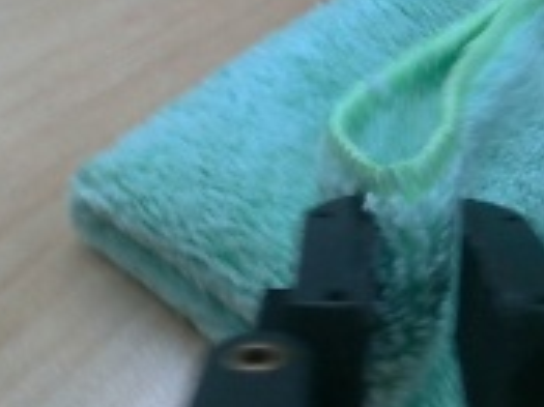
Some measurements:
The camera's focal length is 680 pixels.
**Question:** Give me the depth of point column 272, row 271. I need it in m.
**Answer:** 0.119 m.

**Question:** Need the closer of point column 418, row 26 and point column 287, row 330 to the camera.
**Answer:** Point column 287, row 330.

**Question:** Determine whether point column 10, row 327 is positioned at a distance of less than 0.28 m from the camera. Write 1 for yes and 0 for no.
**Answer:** 1

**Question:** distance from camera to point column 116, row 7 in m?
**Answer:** 0.216 m.

